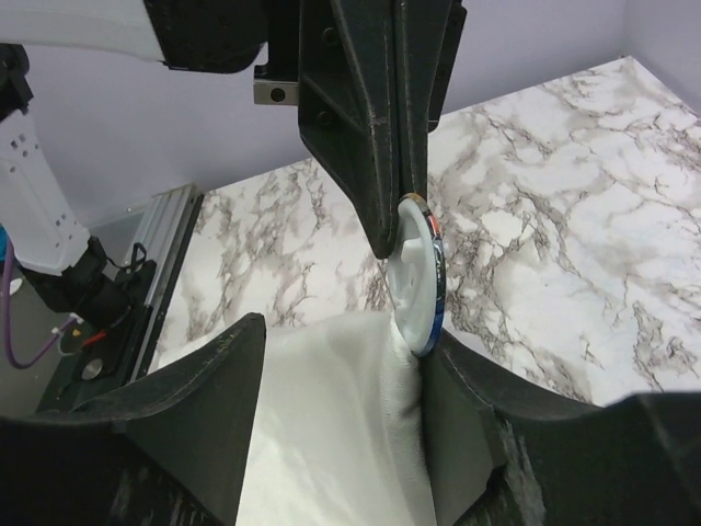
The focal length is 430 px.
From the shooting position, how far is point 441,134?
64.0cm

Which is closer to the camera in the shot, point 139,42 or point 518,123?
point 139,42

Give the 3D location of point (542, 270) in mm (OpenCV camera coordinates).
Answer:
(192, 5, 435)

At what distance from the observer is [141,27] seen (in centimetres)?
23.8

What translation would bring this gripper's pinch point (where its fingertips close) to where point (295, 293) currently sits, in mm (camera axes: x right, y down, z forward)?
(-66, 15, 383)

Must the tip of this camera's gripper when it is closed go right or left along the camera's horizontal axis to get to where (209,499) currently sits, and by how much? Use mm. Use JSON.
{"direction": "left", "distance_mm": 24}

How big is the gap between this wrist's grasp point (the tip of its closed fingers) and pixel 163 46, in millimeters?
200

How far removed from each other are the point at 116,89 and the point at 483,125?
565 mm

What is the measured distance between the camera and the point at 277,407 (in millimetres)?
435

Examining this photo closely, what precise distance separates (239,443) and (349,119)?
0.336 feet

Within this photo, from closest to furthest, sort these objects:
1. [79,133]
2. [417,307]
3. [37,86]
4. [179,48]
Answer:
[417,307] < [179,48] < [37,86] < [79,133]

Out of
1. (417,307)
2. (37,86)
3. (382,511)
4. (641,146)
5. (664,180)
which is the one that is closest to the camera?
(417,307)

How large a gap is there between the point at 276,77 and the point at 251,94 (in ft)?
1.815

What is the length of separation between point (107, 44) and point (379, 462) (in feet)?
1.192

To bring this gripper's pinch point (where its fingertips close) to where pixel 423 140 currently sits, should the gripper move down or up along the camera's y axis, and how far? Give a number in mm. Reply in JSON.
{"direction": "up", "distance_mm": 55}

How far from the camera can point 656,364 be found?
34.3 cm

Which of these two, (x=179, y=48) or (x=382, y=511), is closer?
(x=179, y=48)

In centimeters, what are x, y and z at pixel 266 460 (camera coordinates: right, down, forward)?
(-8.1, 18.3, 40.0)

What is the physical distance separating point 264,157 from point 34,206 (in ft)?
1.286

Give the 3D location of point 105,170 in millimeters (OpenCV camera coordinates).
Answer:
(-452, -173, 777)

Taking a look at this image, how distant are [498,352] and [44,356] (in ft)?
2.065

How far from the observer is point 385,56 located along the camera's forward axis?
122mm

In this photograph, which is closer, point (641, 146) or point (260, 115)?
point (641, 146)

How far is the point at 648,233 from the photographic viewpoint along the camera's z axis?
1.375 ft

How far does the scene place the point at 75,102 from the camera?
2.231 ft

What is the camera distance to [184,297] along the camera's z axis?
1.971 ft

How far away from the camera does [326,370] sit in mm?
444
